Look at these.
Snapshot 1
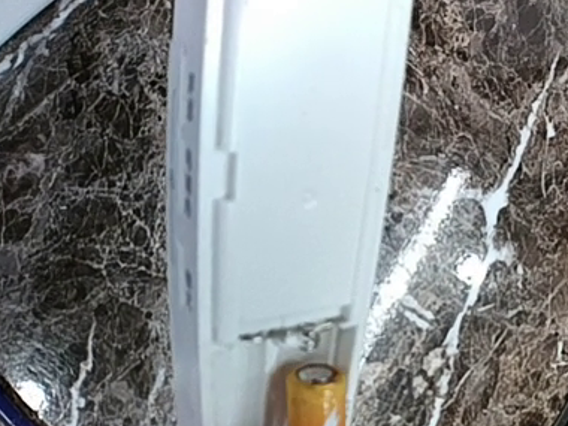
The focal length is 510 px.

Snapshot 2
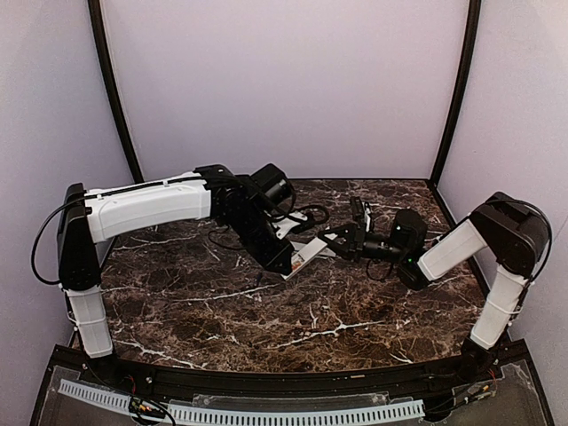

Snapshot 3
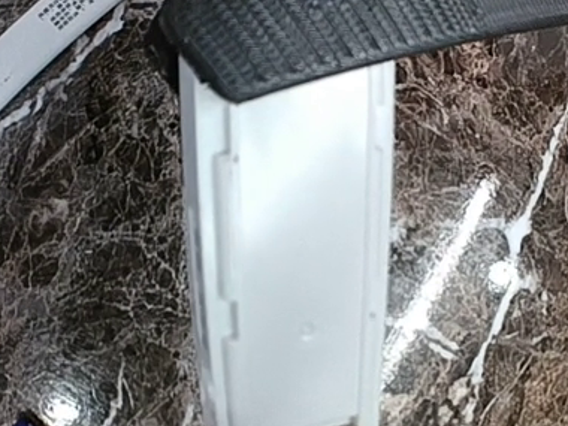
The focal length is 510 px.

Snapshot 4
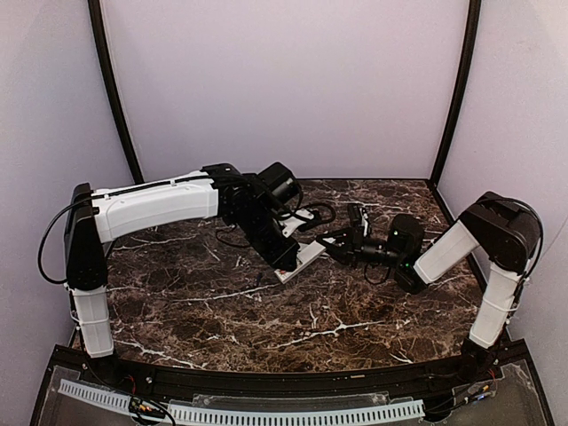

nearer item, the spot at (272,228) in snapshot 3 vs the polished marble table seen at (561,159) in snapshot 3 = The spot at (272,228) in snapshot 3
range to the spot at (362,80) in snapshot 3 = 6.9 cm
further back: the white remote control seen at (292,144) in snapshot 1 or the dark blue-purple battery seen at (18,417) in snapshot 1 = The dark blue-purple battery
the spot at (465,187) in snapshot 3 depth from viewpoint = 23.5 cm
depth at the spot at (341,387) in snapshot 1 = 7.9 cm
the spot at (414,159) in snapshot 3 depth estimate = 23.2 cm
